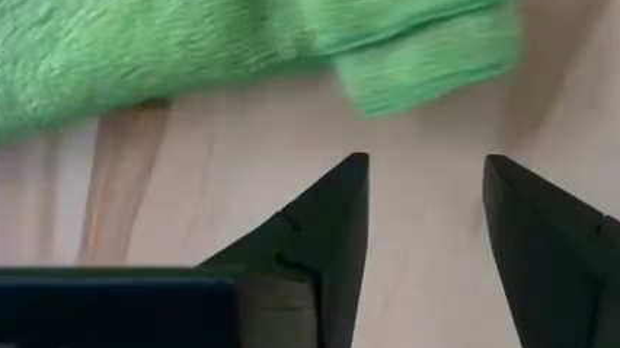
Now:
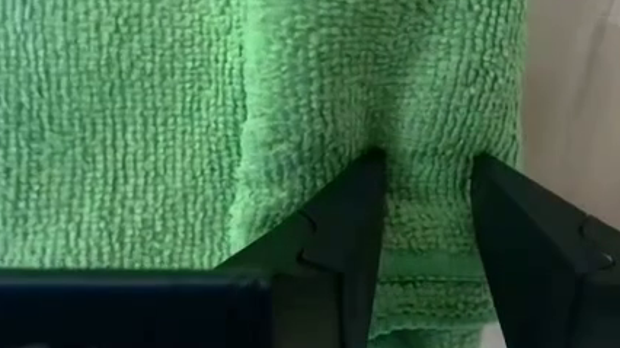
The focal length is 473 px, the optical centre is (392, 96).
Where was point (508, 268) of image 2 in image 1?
on the gripper
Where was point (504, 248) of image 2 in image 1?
on the gripper
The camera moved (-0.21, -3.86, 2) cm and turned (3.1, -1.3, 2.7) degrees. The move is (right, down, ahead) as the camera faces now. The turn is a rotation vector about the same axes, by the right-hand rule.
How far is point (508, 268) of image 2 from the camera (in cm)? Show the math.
Match in image 1: it moves with the camera, so can't triangulate
Estimated depth ≈ 8.3 cm
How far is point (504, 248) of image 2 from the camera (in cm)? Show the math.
Match in image 1: it moves with the camera, so can't triangulate
Estimated depth ≈ 8.4 cm
